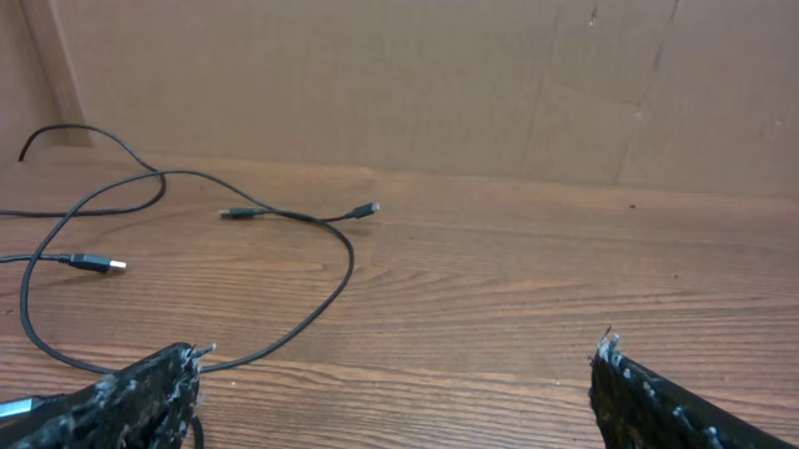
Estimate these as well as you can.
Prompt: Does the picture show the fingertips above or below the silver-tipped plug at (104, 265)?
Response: below

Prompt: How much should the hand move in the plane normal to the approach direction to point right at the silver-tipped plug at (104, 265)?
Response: 26.4 centimeters left; 11.7 centimeters down

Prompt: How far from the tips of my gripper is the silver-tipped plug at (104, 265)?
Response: 37.2 centimeters

